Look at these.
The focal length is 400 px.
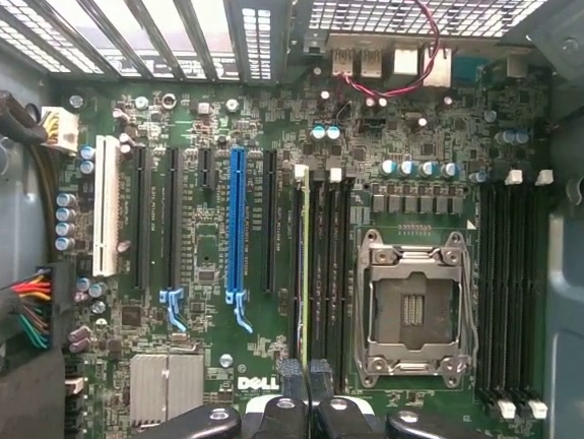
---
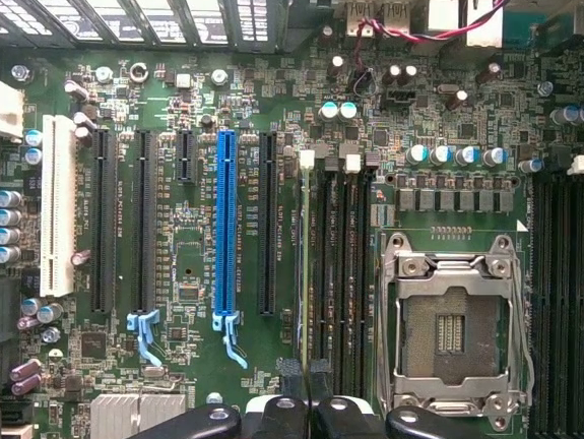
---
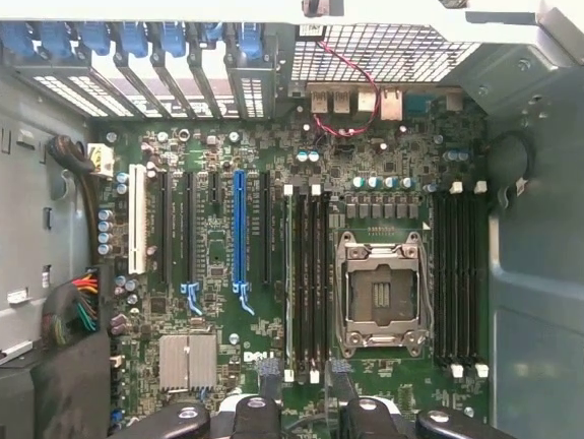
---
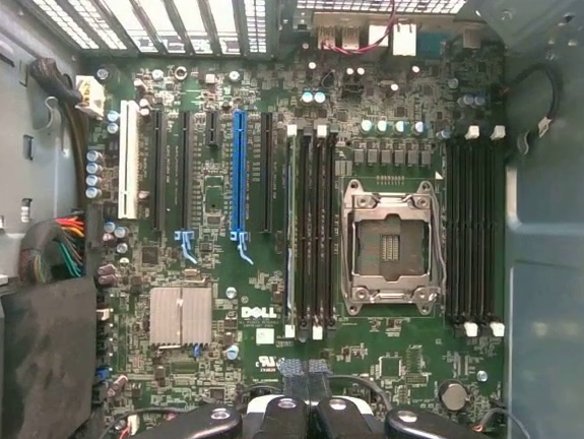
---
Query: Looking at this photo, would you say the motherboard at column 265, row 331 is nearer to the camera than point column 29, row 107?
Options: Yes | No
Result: No
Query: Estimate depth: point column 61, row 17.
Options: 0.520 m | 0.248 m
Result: 0.248 m
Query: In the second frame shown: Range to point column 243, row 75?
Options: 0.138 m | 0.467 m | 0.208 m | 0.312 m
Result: 0.208 m
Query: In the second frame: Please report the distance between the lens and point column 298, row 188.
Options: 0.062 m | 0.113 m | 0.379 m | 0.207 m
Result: 0.207 m
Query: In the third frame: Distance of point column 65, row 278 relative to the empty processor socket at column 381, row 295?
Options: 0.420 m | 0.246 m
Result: 0.246 m
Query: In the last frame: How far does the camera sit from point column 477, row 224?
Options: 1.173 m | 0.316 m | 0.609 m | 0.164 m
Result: 0.316 m
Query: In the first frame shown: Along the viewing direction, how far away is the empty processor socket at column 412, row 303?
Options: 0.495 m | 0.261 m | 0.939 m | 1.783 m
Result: 0.261 m
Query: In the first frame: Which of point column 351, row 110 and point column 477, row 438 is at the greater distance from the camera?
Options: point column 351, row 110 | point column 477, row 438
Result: point column 351, row 110
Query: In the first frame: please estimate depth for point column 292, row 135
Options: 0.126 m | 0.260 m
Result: 0.260 m
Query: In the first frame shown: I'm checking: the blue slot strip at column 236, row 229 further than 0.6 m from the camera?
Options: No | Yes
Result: No
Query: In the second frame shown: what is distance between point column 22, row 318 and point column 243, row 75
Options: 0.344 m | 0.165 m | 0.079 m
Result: 0.165 m
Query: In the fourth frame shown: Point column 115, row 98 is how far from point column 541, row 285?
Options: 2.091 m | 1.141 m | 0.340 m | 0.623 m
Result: 0.340 m
